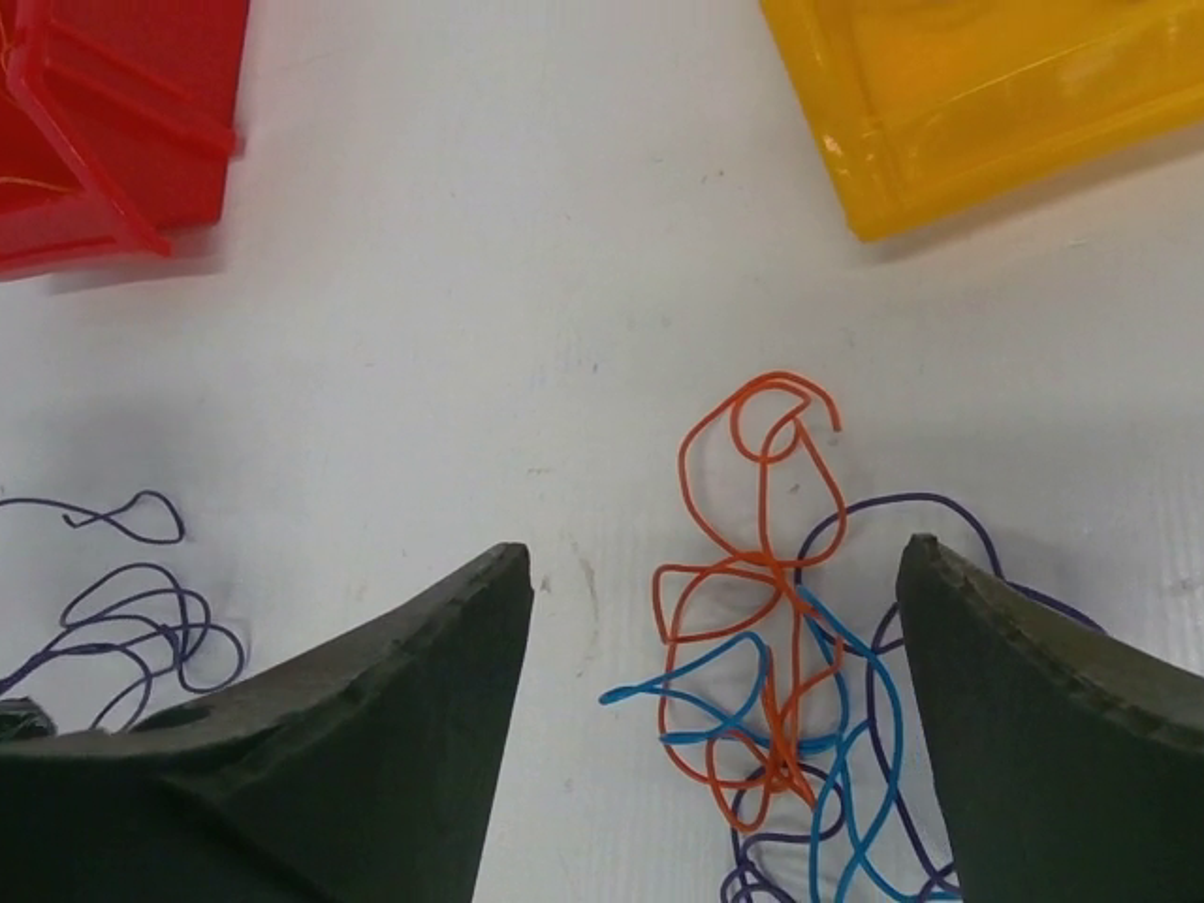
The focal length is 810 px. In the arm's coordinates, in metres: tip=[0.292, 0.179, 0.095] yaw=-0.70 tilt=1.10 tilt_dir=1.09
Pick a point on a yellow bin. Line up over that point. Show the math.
Yellow bin: at (967, 95)
Going straight down, the gripper lands at: (838, 571)
Offset right in the picture ~ 0.047 m
Offset up in the picture ~ 0.105 m
Picture right, in the arm's axes = (cos(yaw), sin(yaw)) = (cos(-0.70), sin(-0.70)) = (0.765, -0.644)
Picture up, in the arm's axes = (-sin(yaw), cos(yaw)) = (0.644, 0.765)
Move = offset right * picture right + offset up * picture up = 0.047 * (0.765, -0.644) + 0.105 * (0.644, 0.765) = (0.104, 0.050) m
Goal = tip + move = (0.292, 0.179) + (0.104, 0.050) = (0.396, 0.229) m
Distance to move = sqrt(0.104**2 + 0.050**2) = 0.115 m
Lined up before the move (within 0.02 m)? 0.115 >= 0.02, so no
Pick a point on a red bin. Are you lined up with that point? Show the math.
Red bin: at (79, 89)
Going straight down, the gripper lands at: (838, 571)
Offset right in the picture ~ -0.247 m
Offset up in the picture ~ 0.170 m
Picture right, in the arm's axes = (cos(yaw), sin(yaw)) = (cos(-0.70), sin(-0.70)) = (0.765, -0.644)
Picture up, in the arm's axes = (-sin(yaw), cos(yaw)) = (0.644, 0.765)
Move = offset right * picture right + offset up * picture up = -0.247 * (0.765, -0.644) + 0.170 * (0.644, 0.765) = (-0.079, 0.289) m
Goal = tip + move = (0.292, 0.179) + (-0.079, 0.289) = (0.213, 0.468) m
Distance to move = sqrt((-0.079)**2 + 0.289**2) = 0.300 m
Lined up (within 0.02 m)? 0.300 >= 0.02, so no
